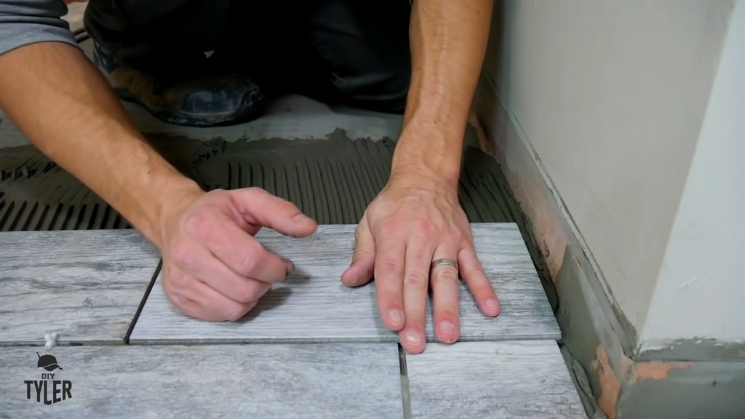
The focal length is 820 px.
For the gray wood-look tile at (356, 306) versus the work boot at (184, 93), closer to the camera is the gray wood-look tile.
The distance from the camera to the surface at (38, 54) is 32.5 inches.
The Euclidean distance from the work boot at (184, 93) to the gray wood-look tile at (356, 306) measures 23.2 inches.
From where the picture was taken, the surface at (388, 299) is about 28.0 inches away.
